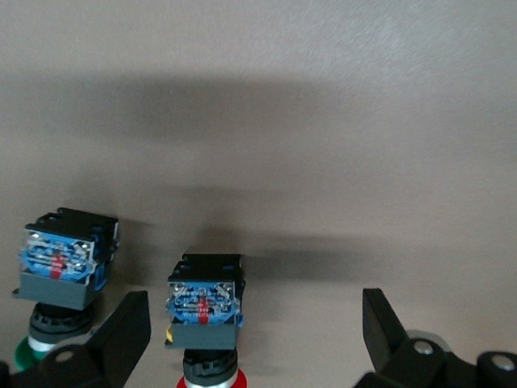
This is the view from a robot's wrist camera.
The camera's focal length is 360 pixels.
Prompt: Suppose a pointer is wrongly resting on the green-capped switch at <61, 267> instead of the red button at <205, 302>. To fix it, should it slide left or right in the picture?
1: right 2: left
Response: 1

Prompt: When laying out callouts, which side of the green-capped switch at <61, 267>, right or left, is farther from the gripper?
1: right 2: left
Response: 2

